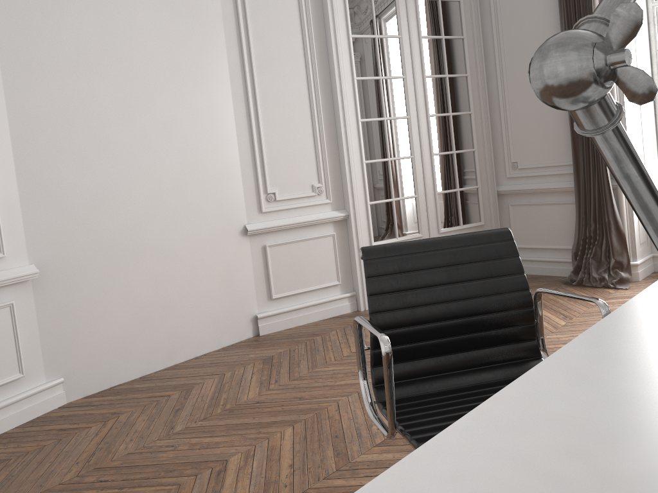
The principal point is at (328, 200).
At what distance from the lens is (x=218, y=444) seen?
8.25ft

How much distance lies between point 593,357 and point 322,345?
2.81 meters

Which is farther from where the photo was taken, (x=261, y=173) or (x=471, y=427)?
(x=261, y=173)

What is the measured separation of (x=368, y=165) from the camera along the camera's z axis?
4.56 meters

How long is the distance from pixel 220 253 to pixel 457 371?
2.57m

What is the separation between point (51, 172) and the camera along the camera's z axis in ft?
10.5

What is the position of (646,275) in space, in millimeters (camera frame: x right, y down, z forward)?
(2567, 604, 4589)

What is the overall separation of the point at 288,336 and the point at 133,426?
1410mm

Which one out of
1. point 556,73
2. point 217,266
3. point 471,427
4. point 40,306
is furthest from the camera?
point 217,266

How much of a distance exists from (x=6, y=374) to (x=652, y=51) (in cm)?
527

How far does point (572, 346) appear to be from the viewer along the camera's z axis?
45.7 inches

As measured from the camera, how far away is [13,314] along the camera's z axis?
2.99 meters

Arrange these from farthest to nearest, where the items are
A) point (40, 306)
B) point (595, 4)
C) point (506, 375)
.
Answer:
point (595, 4) → point (40, 306) → point (506, 375)

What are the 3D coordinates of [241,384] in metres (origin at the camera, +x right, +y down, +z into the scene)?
(-0.49, 1.04, 3.20)

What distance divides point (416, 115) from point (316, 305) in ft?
5.85

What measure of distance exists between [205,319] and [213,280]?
0.27m

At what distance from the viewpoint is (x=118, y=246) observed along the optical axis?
346 cm

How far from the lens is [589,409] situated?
0.88m

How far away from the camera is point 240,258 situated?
13.4ft

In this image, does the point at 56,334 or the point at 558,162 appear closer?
the point at 56,334

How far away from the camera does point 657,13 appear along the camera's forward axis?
489 cm

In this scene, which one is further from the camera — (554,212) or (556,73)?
(554,212)

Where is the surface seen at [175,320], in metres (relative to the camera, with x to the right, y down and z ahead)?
(-1.00, 0.78, 3.70)
